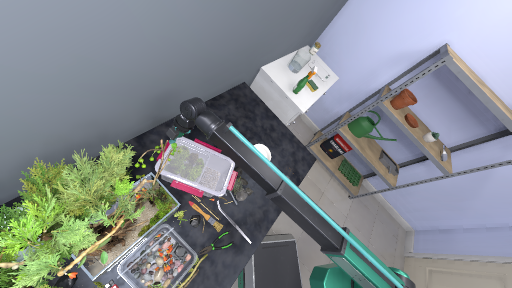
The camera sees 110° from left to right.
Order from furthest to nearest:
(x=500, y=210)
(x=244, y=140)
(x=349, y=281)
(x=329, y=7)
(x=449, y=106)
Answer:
(x=500, y=210) → (x=449, y=106) → (x=329, y=7) → (x=349, y=281) → (x=244, y=140)

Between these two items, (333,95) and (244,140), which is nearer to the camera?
(244,140)

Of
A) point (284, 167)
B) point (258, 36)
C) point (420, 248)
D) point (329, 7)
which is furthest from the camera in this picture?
point (420, 248)

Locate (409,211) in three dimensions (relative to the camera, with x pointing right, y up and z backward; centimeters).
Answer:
(202.3, -89.0, -239.5)

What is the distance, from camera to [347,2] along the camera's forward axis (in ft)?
5.439

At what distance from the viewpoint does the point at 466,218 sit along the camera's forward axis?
2027 millimetres

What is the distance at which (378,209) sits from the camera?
2.508 metres

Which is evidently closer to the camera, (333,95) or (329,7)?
(329,7)

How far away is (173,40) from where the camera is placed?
569 mm

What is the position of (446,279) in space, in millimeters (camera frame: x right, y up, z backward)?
(1955, -1391, -1865)

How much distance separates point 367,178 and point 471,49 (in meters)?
1.646

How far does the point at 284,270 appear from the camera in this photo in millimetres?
1361

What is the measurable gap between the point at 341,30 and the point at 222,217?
2012 mm

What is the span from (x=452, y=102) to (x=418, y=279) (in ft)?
6.346

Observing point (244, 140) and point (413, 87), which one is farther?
point (413, 87)

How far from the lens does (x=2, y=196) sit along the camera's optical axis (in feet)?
1.845

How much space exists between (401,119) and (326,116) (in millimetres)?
887

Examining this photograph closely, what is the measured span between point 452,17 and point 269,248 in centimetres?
220.5

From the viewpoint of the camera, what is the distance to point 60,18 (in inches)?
13.31

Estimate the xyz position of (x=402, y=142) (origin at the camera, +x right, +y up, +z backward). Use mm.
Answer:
(1616, 17, -2004)

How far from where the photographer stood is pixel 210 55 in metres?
0.774

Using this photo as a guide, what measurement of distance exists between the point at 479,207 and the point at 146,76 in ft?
10.235

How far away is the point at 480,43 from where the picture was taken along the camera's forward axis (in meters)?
1.338
